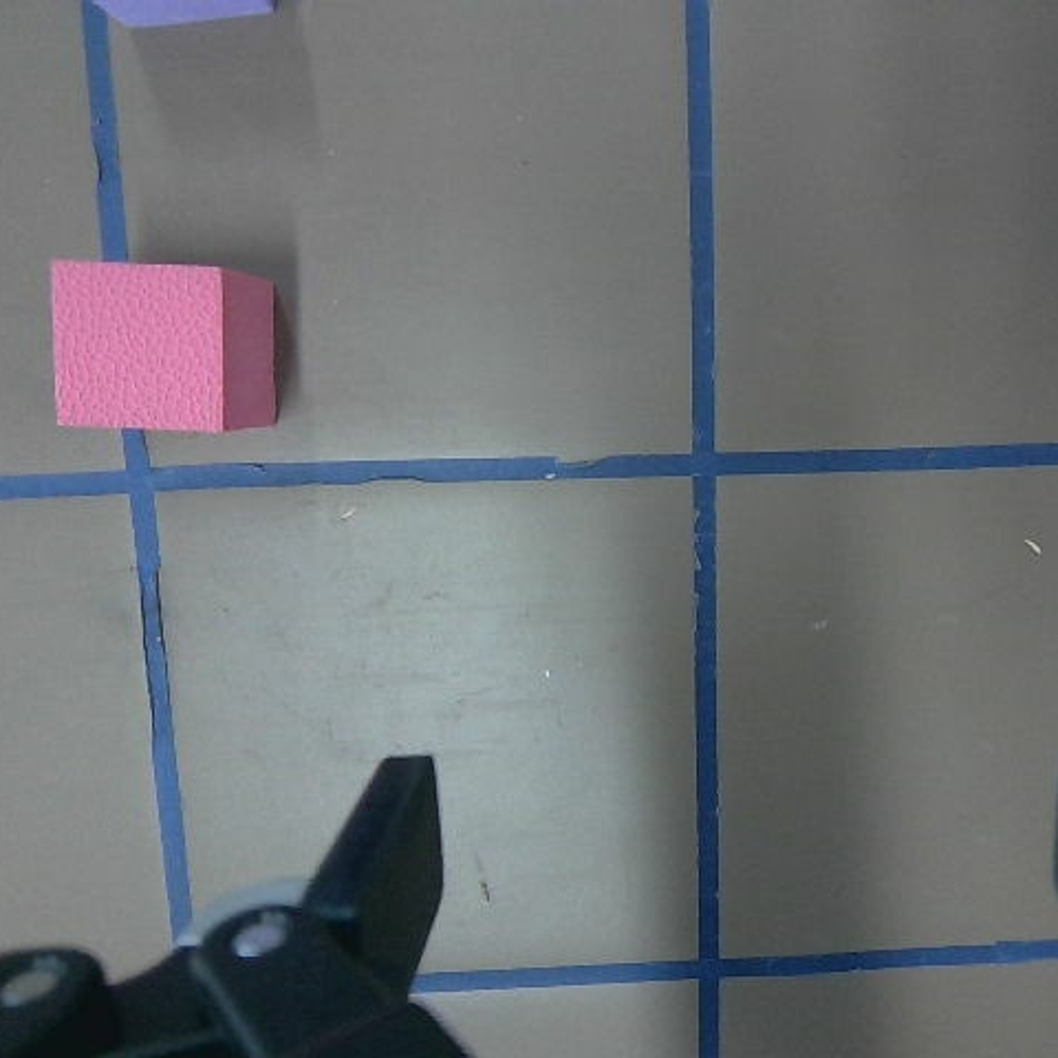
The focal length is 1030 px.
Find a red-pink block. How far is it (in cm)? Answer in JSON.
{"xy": [162, 347], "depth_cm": 37.1}
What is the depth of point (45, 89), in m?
0.409
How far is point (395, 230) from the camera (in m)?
0.425
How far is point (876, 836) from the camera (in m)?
0.478
